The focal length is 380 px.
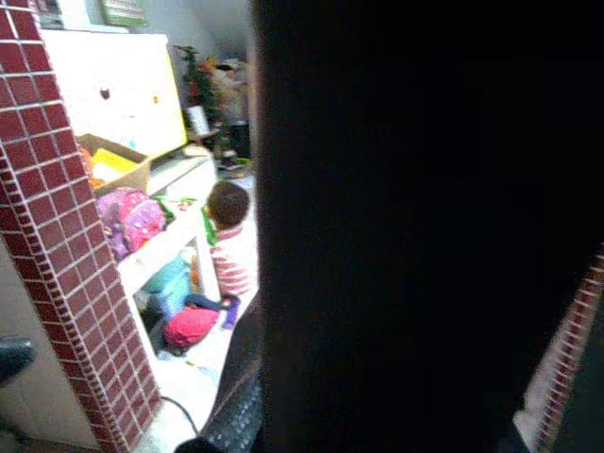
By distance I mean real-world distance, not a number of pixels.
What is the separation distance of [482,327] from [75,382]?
3.174 ft

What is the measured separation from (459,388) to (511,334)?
1.3 centimetres

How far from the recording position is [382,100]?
0.186 ft

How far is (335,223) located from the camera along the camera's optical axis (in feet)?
0.20

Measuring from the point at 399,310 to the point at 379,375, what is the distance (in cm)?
1.3

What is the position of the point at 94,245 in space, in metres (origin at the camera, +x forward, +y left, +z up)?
(0.802, 0.434, -0.048)

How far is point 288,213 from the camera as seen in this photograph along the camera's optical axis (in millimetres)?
61

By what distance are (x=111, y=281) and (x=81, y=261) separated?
10.2 cm

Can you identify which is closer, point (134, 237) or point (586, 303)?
point (586, 303)

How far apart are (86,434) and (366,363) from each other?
109.0 cm

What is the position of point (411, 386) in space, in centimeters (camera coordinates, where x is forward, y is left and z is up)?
(6.7, -1.9, -2.9)

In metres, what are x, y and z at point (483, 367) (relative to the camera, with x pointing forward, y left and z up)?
(0.066, -0.031, -0.025)

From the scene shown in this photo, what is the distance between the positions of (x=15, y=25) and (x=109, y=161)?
2.046 ft

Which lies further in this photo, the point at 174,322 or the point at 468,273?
the point at 174,322

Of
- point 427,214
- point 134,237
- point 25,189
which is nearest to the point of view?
point 427,214

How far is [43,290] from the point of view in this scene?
0.71 meters

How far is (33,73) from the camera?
2.172ft

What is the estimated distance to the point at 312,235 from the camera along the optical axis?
0.06 meters

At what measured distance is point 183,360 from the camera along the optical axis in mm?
1176

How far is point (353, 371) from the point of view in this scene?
6.9 cm

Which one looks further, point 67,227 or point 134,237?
point 134,237

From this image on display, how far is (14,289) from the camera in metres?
0.73

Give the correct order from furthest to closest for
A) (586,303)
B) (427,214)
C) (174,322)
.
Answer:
(174,322) > (586,303) > (427,214)
